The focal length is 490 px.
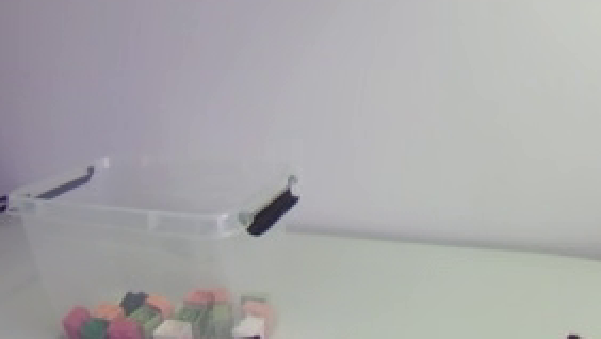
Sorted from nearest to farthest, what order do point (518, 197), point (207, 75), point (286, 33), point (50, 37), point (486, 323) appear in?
point (486, 323), point (518, 197), point (286, 33), point (207, 75), point (50, 37)

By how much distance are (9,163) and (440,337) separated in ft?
3.433

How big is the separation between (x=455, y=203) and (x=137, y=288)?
50.8 cm

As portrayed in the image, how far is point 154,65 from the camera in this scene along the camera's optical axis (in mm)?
848

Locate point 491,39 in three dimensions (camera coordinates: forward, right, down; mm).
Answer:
(663, 272, -200)

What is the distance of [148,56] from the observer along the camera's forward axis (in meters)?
0.849

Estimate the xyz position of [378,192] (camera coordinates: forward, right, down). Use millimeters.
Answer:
(770, 124, 37)

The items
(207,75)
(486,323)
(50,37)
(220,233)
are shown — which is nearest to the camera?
(220,233)

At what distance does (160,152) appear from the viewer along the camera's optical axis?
882 mm

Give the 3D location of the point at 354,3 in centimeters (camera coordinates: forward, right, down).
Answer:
(71.6, 7.3, -25.7)

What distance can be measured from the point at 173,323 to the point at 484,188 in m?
0.512

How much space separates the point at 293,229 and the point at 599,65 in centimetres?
56.7

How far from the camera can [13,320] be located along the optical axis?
0.540 meters

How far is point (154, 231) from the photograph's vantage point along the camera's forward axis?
0.369 meters

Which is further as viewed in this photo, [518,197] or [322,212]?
[322,212]

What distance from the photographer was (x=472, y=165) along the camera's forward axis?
0.713 m

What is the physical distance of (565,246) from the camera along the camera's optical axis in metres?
0.689

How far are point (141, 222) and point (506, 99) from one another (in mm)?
546

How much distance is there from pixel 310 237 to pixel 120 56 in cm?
49.7

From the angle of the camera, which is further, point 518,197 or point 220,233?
point 518,197

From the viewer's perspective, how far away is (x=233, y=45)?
79.2 cm

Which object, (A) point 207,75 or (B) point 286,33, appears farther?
(A) point 207,75

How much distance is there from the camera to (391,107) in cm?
73.5
